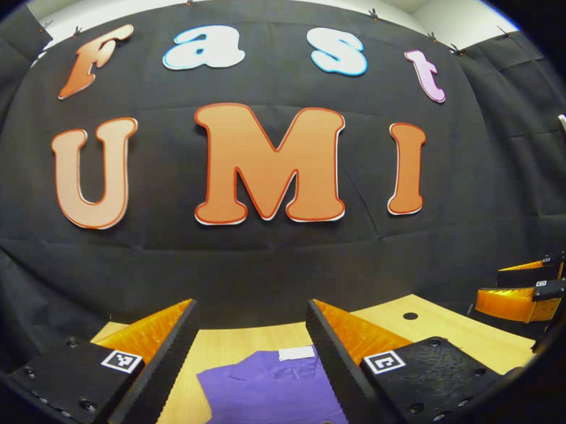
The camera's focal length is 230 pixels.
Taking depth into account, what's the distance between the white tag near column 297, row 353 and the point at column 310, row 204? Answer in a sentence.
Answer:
The white tag near column 297, row 353 and the point at column 310, row 204 are 45.2 cm apart.
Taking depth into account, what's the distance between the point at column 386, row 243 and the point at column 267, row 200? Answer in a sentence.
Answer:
The point at column 386, row 243 and the point at column 267, row 200 are 40.3 cm apart.
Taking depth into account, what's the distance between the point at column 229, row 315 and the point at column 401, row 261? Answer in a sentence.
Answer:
The point at column 229, row 315 and the point at column 401, row 261 are 59.4 cm apart.
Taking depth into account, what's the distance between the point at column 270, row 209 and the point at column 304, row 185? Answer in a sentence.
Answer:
The point at column 270, row 209 and the point at column 304, row 185 are 11.0 cm apart.
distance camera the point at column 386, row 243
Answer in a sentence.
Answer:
Seen from the camera, the point at column 386, row 243 lies at a depth of 66.2 cm.
